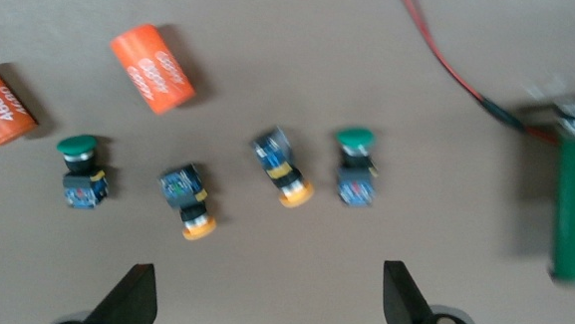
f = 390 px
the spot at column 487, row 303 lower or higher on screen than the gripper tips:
lower
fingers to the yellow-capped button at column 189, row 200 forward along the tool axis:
26 cm
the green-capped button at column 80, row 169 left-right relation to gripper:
left
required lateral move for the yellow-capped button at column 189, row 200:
left
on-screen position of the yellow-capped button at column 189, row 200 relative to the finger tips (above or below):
above
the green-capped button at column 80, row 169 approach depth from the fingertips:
26 cm
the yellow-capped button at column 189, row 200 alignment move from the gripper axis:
left by 11 cm, down by 4 cm
